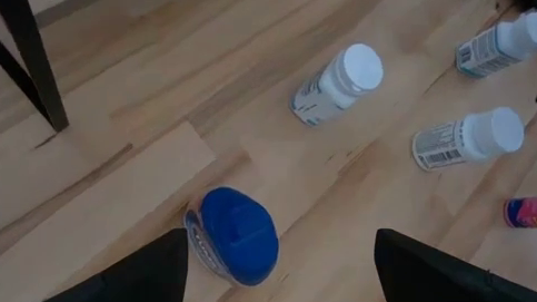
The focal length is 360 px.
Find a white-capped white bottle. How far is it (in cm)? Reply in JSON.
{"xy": [348, 78], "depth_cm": 28.5}
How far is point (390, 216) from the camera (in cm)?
38.5
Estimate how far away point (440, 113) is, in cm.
43.5
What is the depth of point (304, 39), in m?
0.373
